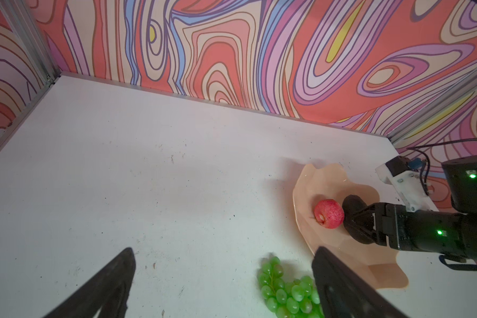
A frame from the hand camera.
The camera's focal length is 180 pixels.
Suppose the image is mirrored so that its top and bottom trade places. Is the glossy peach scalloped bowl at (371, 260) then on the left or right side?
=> right
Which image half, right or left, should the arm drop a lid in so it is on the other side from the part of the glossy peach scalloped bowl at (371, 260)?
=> left
